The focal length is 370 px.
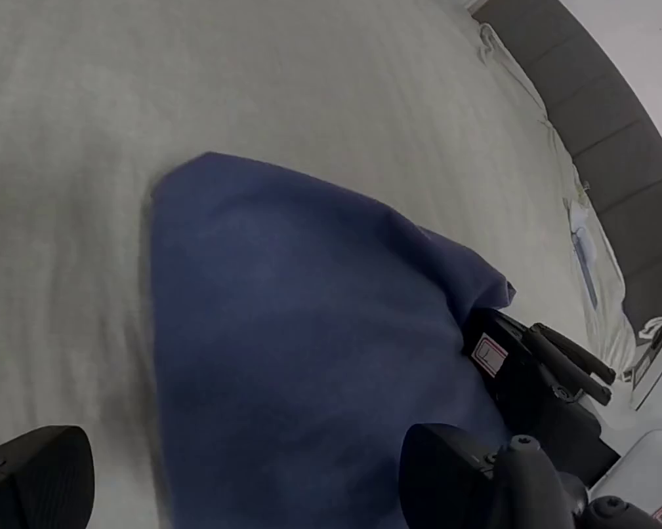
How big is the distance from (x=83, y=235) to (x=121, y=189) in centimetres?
2.6

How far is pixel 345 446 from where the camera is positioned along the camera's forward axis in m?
0.14

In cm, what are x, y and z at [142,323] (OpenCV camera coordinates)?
(-6.4, 2.1, 11.6)

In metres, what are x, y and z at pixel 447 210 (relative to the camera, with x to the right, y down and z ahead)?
(0.099, -0.045, 0.306)

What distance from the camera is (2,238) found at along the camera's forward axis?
89mm

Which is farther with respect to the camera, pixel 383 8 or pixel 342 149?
pixel 383 8

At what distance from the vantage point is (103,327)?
0.11 meters

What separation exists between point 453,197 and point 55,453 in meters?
0.33

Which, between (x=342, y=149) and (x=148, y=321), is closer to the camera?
(x=148, y=321)

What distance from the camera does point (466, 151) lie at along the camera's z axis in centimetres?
39.3

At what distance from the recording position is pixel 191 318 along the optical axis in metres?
0.12

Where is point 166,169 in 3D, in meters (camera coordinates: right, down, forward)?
(-0.068, -0.041, 0.143)

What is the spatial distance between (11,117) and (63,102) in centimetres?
2.4

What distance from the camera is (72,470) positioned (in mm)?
68

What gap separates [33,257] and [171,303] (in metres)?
0.05

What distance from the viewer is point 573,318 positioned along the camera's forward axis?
50.2 centimetres

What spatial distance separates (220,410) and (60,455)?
6.1 cm

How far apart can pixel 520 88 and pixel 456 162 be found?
73.5 centimetres

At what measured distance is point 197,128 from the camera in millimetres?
161

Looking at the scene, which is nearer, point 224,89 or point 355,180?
point 224,89

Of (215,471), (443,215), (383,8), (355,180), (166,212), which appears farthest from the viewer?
(383,8)

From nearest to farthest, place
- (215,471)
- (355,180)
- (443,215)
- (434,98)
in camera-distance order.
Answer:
(215,471) < (355,180) < (443,215) < (434,98)

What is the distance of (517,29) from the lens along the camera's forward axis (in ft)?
3.07
